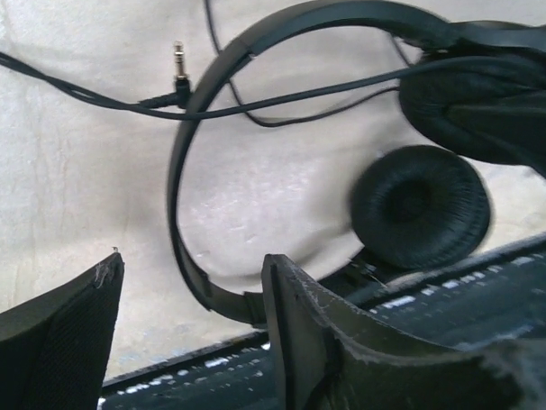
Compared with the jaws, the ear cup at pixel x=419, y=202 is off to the right.
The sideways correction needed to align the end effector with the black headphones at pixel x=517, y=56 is 12 cm to the right.
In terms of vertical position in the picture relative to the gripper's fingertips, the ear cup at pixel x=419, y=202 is further up.
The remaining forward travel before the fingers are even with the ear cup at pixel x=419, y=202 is 6 cm.
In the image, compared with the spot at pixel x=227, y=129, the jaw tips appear lower.
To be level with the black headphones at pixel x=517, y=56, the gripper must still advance 5 cm.
